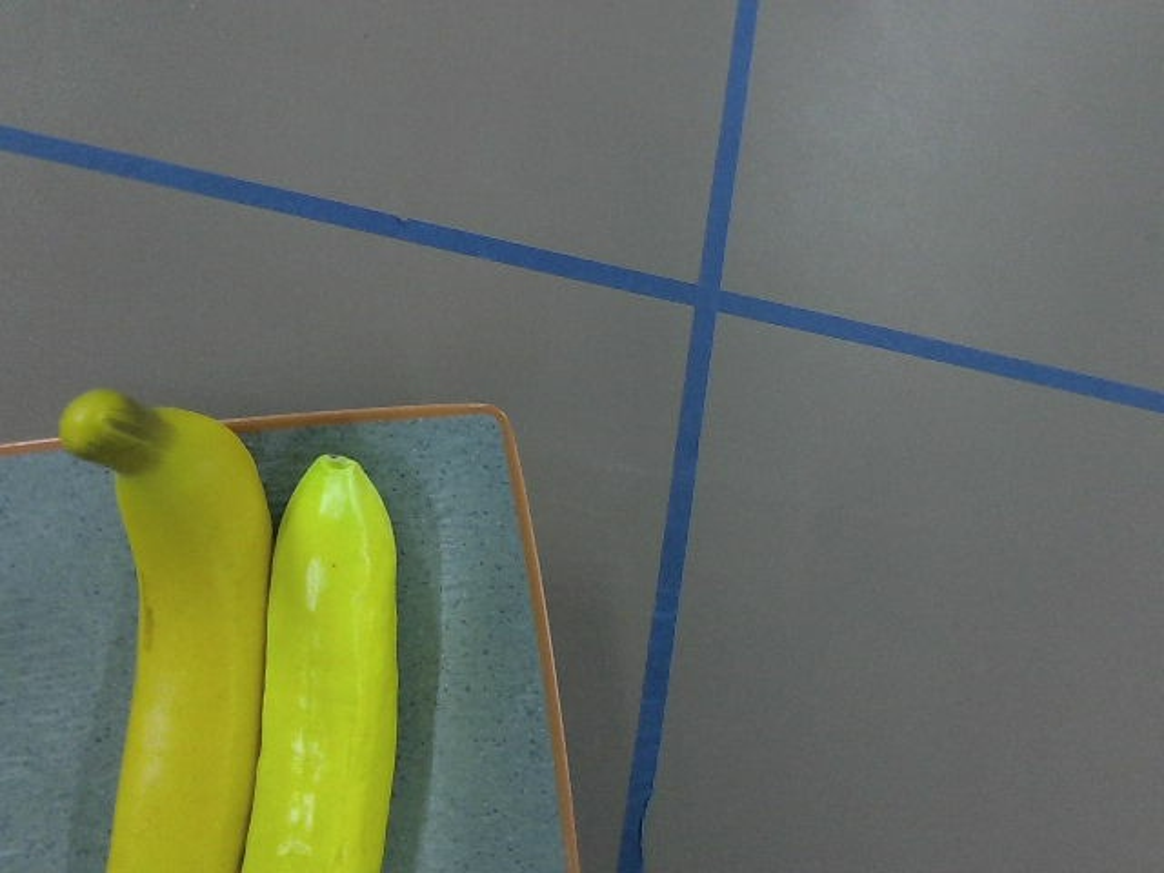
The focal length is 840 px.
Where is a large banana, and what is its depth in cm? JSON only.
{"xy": [191, 499], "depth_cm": 23.1}
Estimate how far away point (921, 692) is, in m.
0.357
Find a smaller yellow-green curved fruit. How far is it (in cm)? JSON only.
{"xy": [330, 692], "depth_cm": 24.6}
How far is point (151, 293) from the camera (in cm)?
32.6
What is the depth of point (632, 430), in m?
0.353
